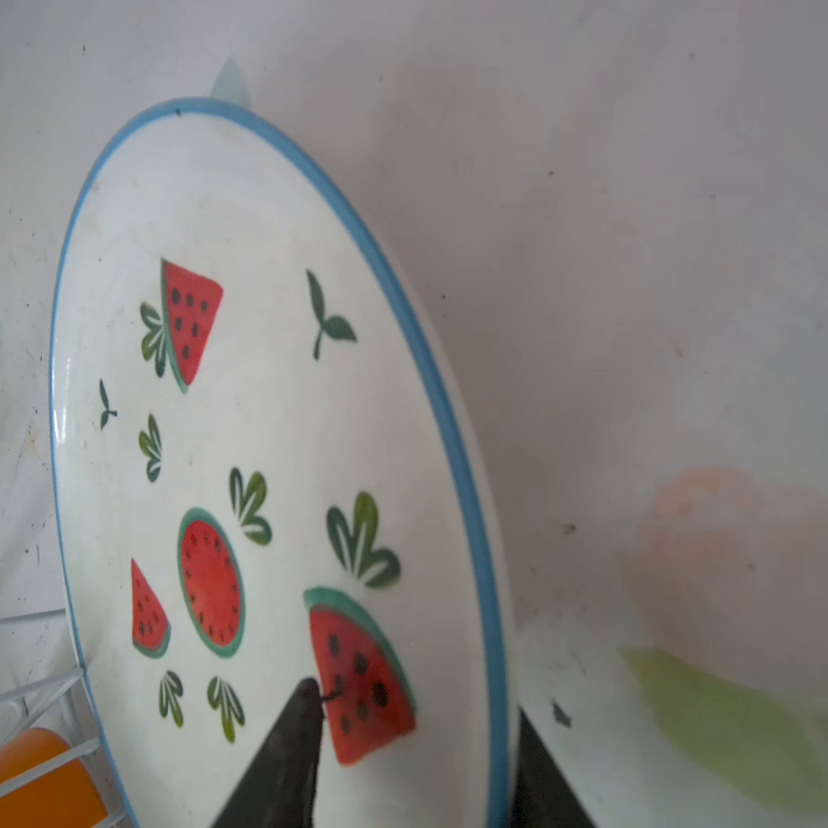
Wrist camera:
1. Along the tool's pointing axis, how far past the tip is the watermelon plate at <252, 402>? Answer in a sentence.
The gripper's remaining advance to be level with the watermelon plate at <252, 402> is 6.2 cm.
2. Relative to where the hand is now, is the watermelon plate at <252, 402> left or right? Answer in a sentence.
With the gripper as reference, the watermelon plate at <252, 402> sits to the left.
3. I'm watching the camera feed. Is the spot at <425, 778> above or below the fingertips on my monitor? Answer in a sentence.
In the photo, the spot at <425, 778> is below the fingertips.
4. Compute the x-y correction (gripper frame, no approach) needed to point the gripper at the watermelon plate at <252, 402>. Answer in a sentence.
To center the watermelon plate at <252, 402> on the tool axis, the gripper moves 4.0 cm left and 3.6 cm up.
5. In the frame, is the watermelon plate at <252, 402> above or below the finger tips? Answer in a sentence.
The watermelon plate at <252, 402> appears above the finger tips in the frame.
